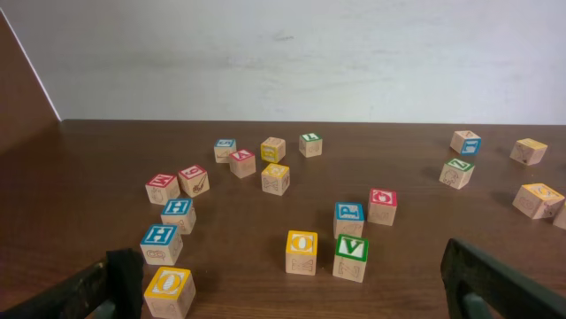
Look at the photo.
Is it false that the yellow-faced cube located at <539, 200> sits right of the photo's centre?

no

If the image were mirrored left-to-right, which side would the block located at <302, 240> be on relative to the yellow-faced cube located at <539, 200>, right or left?

right

